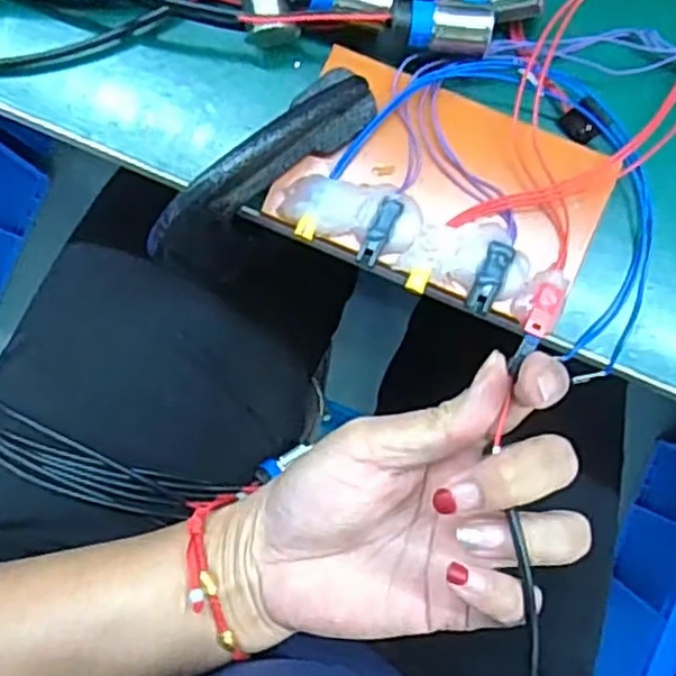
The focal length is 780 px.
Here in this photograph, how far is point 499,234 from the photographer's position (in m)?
0.286

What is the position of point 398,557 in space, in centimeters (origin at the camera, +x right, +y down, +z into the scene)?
(2.3, 8.4, 30.0)

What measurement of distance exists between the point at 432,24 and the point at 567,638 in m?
0.347

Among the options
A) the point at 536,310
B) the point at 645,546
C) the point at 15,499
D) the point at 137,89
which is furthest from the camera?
the point at 645,546

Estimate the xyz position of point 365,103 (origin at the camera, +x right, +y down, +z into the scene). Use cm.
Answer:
(1.0, -8.6, 28.5)

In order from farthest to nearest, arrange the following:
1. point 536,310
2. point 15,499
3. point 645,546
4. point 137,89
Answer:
point 645,546 > point 15,499 > point 137,89 > point 536,310

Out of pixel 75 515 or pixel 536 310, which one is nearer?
pixel 536 310

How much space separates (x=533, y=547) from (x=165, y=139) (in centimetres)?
20.3

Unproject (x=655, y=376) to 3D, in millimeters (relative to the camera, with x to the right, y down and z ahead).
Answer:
(120, 15, 295)

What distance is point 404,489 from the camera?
29.4cm

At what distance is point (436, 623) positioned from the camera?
29.1cm

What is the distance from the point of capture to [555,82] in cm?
29.5

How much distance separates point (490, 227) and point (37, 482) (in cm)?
27.3

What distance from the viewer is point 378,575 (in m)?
0.297

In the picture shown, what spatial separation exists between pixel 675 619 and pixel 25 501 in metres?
0.662

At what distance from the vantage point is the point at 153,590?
30.0cm

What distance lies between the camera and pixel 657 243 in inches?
11.72

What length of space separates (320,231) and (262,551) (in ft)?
0.414

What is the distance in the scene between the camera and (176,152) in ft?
0.993

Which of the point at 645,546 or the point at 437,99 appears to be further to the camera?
the point at 645,546

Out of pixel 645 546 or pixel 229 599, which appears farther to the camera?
pixel 645 546

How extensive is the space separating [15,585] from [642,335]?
254 millimetres

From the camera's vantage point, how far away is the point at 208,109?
303mm
